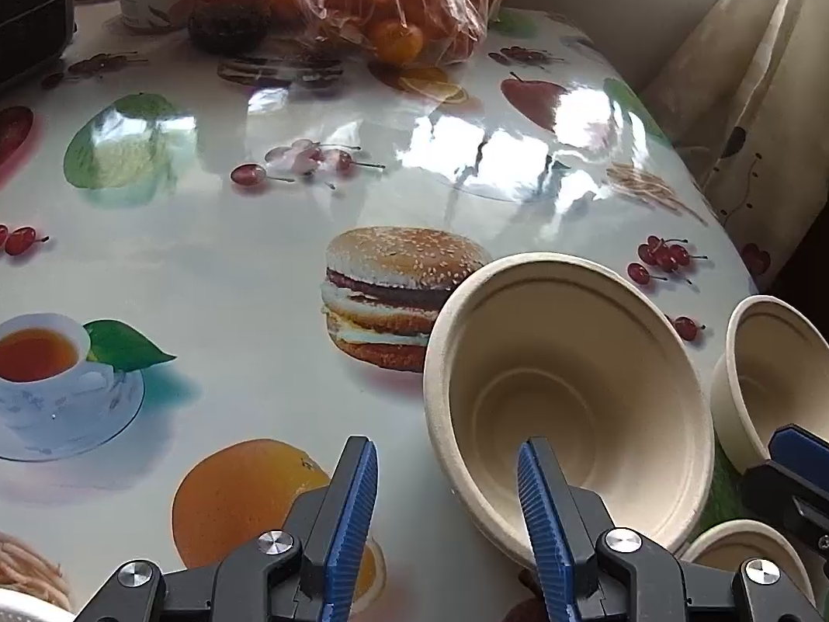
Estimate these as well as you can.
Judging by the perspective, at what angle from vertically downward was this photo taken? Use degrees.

35

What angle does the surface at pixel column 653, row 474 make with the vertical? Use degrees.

23

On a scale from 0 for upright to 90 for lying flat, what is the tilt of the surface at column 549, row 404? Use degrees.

81

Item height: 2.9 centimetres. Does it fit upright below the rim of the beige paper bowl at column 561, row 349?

Yes

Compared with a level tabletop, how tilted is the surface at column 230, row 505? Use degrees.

0

